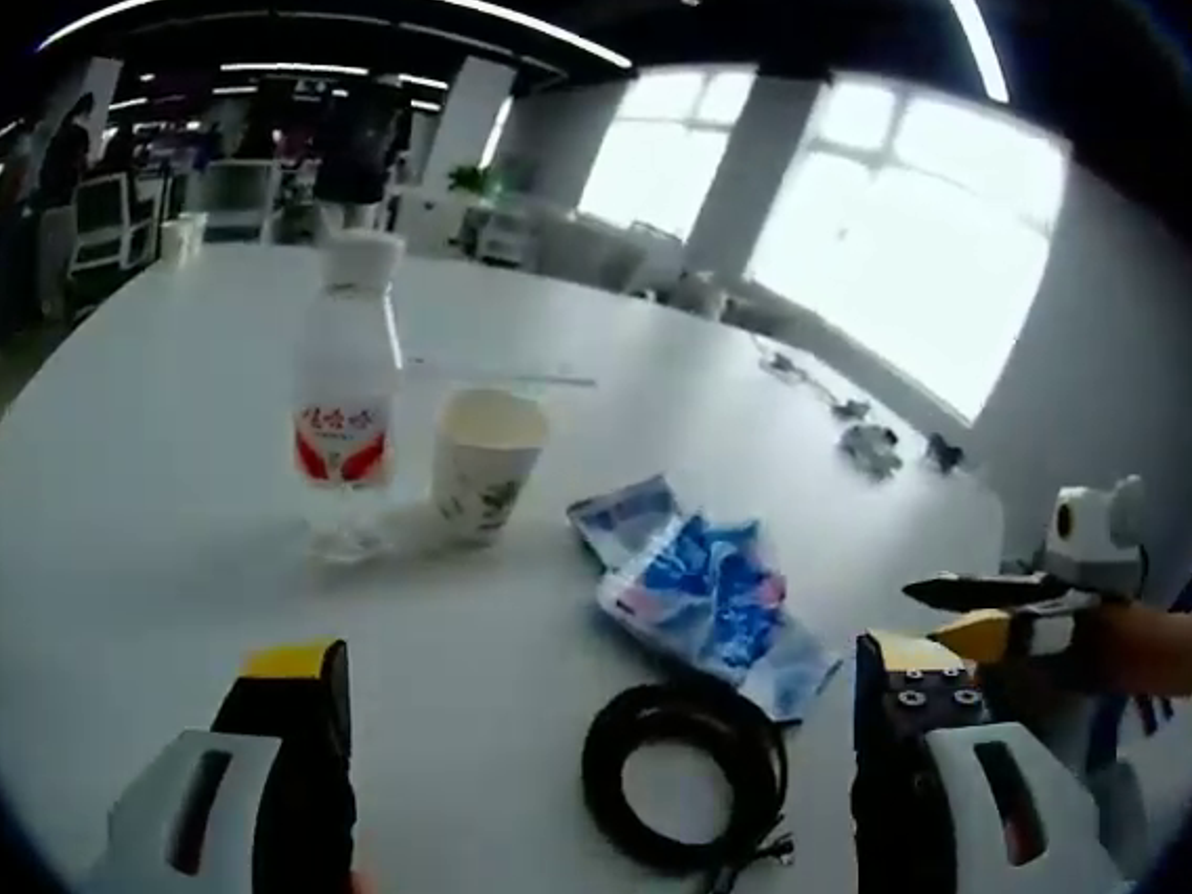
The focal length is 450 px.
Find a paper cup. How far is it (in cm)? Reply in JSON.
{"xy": [492, 431], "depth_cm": 28.2}
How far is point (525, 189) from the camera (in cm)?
487.9
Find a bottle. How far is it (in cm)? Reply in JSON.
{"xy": [347, 387], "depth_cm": 17.0}
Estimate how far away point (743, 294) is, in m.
2.671
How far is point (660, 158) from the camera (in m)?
3.233
